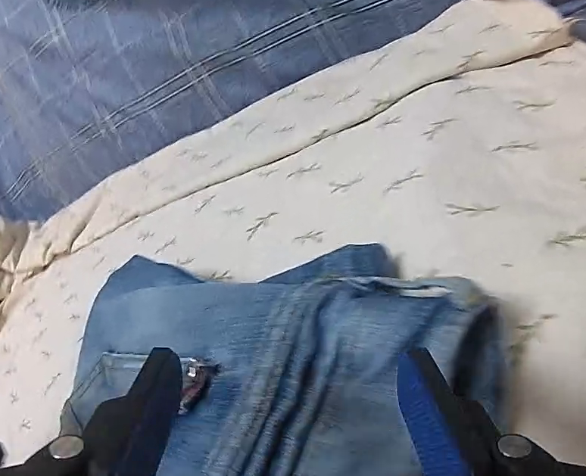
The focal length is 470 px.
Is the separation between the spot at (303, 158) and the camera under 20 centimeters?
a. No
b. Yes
a
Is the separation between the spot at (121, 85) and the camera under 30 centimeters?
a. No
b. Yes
a
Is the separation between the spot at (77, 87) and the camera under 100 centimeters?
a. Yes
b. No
a
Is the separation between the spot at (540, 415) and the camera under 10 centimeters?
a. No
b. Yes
a
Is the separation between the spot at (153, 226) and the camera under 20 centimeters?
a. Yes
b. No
b
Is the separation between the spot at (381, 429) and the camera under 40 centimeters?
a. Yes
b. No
a
